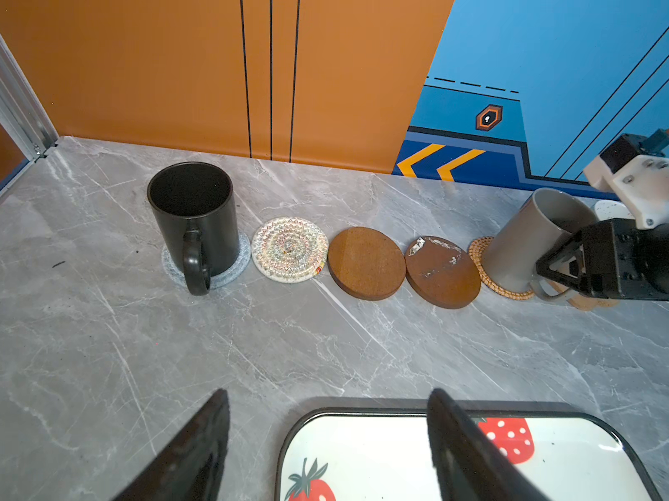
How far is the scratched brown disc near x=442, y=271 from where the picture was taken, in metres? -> The depth is 0.395 metres.
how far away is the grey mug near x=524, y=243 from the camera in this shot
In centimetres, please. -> I'd estimate 35.1 centimetres.
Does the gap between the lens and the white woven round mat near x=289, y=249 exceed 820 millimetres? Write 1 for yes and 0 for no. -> 0
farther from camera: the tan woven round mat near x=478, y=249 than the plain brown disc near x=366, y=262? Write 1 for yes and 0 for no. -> 1
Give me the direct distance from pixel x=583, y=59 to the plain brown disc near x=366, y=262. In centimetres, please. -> I'd say 44.6 centimetres.
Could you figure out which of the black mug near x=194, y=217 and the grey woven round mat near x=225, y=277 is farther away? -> The grey woven round mat lies farther out.
